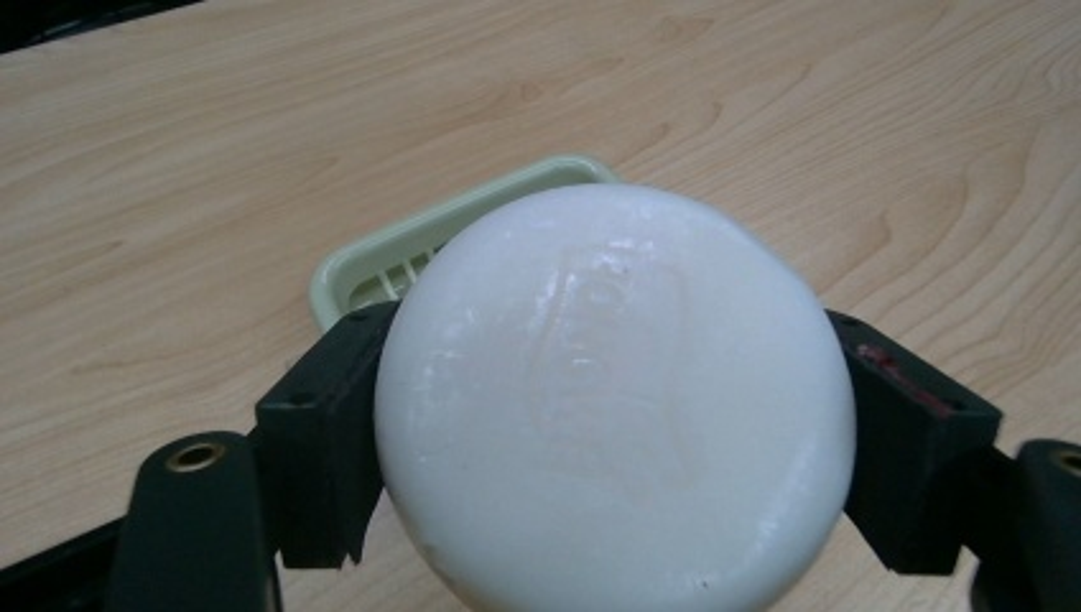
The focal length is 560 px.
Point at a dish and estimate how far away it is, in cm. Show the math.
Location: (383, 261)
Opposite edges: (313, 303), (588, 158)
Size in pixels = √((588 − 313)² + (303 − 158)²) = 311 px
True size ≈ 11.6 cm
Distance from the camera = focal length × true size ÷ size in pixels = 560 × 11.6 ÷ 311 = 20.9 cm
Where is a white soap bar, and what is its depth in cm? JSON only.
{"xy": [615, 393], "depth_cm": 7.0}
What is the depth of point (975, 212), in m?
0.25
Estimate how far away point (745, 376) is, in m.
0.07
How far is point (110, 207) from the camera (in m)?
0.25
